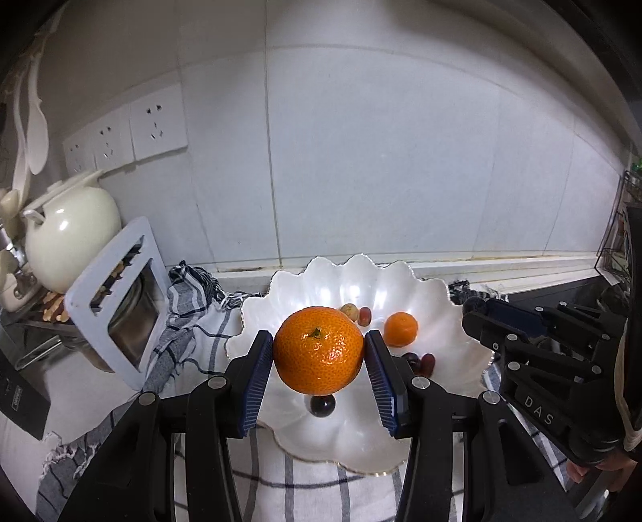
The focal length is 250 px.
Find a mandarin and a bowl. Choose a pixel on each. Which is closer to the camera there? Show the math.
Mandarin: at (318, 355), depth ≈ 10.4 cm
Bowl: at (452, 308), depth ≈ 28.9 cm
Comparison: 10.4 < 28.9
Answer: mandarin
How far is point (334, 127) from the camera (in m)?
0.266
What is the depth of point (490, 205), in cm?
33.9
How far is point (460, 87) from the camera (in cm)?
22.5
